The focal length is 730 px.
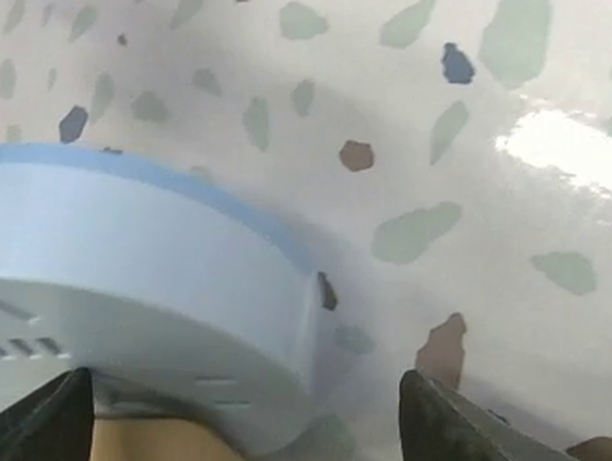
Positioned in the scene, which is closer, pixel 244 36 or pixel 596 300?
pixel 596 300

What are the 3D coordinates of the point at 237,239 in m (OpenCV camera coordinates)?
(-0.013, 0.002, 0.135)

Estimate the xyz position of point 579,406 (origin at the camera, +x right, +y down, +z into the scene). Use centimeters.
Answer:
(5.6, 3.6, 15.1)

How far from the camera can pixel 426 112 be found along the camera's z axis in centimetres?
17.9

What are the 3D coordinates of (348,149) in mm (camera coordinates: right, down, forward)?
(10, -20, 190)

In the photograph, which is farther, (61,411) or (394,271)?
(394,271)

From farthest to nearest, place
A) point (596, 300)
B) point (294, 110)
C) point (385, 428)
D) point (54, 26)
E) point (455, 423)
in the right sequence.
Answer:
point (54, 26), point (294, 110), point (385, 428), point (596, 300), point (455, 423)

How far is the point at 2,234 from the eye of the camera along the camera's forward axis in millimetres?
118

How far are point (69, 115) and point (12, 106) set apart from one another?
0.037 meters

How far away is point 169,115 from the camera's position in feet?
0.747

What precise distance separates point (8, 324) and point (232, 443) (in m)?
0.065

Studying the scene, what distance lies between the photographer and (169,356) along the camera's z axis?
13.4 cm

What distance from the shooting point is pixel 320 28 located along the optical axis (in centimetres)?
19.9

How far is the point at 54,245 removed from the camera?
0.118 meters

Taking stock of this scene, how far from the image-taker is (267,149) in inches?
8.05

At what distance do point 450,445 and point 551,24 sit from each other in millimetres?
98

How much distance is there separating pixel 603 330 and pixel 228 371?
0.251 ft

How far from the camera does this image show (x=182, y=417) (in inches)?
6.20

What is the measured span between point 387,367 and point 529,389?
3.4cm

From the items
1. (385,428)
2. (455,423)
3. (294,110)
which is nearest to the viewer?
(455,423)

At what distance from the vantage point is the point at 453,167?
17.3 cm

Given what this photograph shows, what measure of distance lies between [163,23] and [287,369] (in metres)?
0.139

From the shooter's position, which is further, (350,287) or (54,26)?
(54,26)
